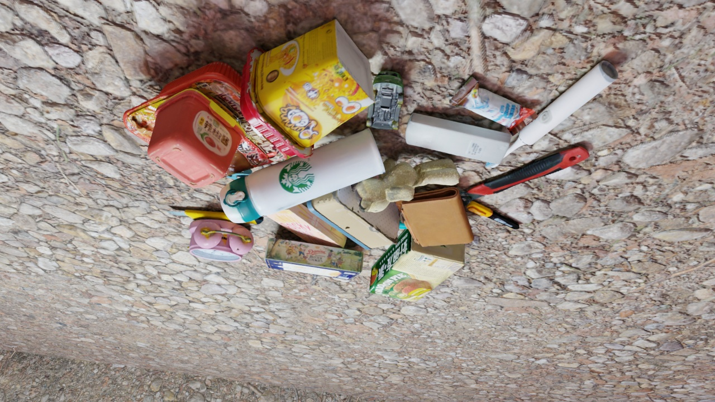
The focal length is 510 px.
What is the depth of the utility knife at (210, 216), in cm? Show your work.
Edges: (168, 212), (262, 220)
Real span parallel to the image plane ≈ 17.9 cm
Apparent span = √((262 - 168)² + (220 - 212)²) = 94 px
Distance = focal length · real span / apparent span = 510 · 17.9 / 94 = 97.1 cm
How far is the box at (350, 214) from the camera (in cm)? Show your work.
Edges: (306, 202), (396, 240)
Real span parallel to the image plane ≈ 15.6 cm
Apparent span = √((396 - 306)² + (240 - 202)²) = 98 px
Distance = focal length · real span / apparent span = 510 · 15.6 / 98 = 81.2 cm
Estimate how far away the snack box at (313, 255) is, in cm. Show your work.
Edges: (265, 252), (362, 266)
Real span parallel to the image plane ≈ 19.4 cm
Apparent span = √((362 - 265)² + (266 - 252)²) = 98 px
Distance = focal length · real span / apparent span = 510 · 19.4 / 98 = 101.0 cm
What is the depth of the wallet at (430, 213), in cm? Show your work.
Edges: (407, 229), (466, 211)
Real span parallel to the image plane ≈ 10.2 cm
Apparent span = √((466 - 407)² + (229 - 211)²) = 62 px
Distance = focal length · real span / apparent span = 510 · 10.2 / 62 = 83.9 cm
